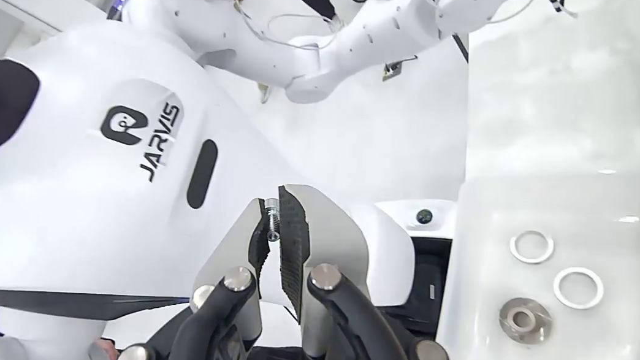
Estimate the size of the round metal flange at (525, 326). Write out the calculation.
Real size ≈ 5.4 cm
Edge pixels: (525, 298), (525, 343)
Size in the image = 343 - 298 = 45 px
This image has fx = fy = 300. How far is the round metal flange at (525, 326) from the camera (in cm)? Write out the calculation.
Depth = focal length × real size / size in the image = 300 × 5.4 / 45 = 36.0 cm
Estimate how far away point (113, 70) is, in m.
0.249
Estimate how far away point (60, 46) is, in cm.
26.9
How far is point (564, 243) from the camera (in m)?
0.348
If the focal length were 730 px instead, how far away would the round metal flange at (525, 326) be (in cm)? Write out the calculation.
Depth = focal length × real size / size in the image = 730 × 5.4 / 45 = 87.6 cm
